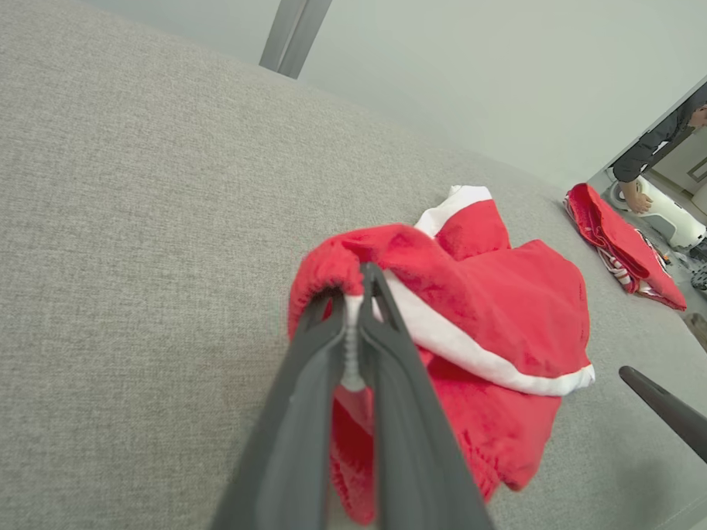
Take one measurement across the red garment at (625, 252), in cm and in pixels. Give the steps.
Real size ≈ 22.3 cm
Edges: (573, 188), (670, 306)
Apparent size = √((670 - 573)² + (306 - 188)²) = 153 px
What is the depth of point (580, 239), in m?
0.514
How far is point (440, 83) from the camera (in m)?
0.798
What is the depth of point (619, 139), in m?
1.041
